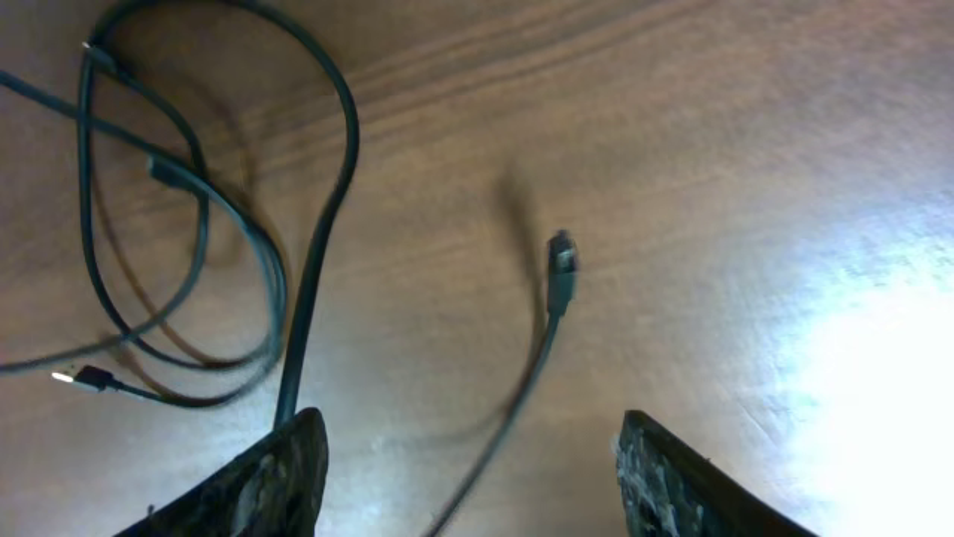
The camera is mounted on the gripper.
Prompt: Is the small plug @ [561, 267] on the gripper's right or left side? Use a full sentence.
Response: Horizontally, the small plug @ [561, 267] is offset from the gripper to the right.

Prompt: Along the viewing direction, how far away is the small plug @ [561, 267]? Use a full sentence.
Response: The small plug @ [561, 267] appears at a camera distance of 25.0 cm.

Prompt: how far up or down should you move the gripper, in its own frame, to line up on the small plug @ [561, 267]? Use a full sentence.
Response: The up/down offset of the small plug @ [561, 267] from the tool axis, in gripper coordinates, is 3.3 cm down.

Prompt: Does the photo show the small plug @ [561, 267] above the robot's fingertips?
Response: Yes.

